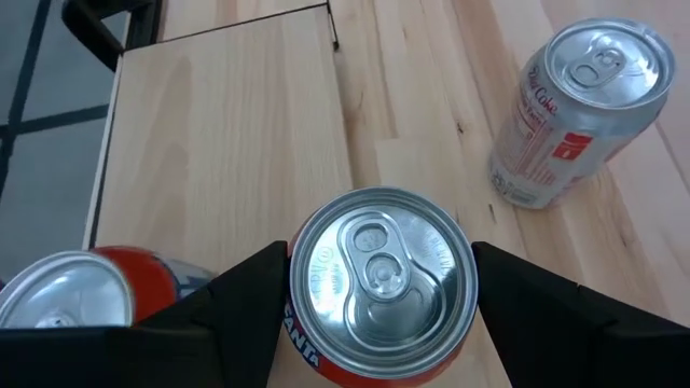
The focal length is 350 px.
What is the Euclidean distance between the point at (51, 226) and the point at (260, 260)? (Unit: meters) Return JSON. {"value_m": 1.498}
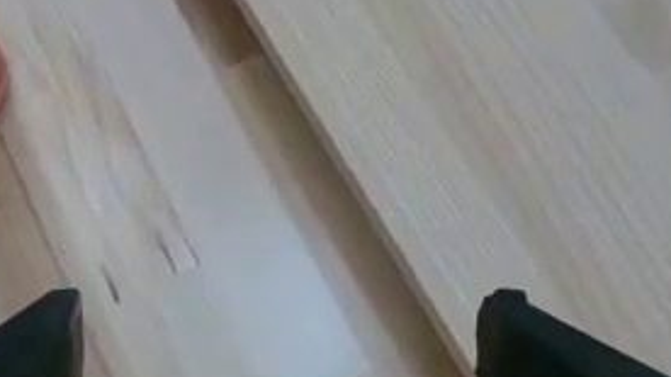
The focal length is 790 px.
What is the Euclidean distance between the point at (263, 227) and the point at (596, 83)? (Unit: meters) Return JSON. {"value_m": 0.145}
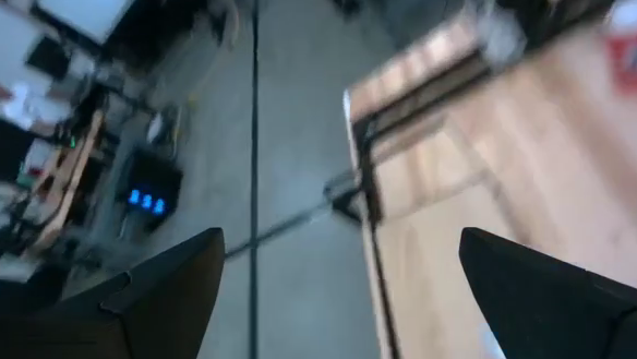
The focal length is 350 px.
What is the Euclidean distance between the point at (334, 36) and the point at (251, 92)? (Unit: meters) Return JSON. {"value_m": 0.902}
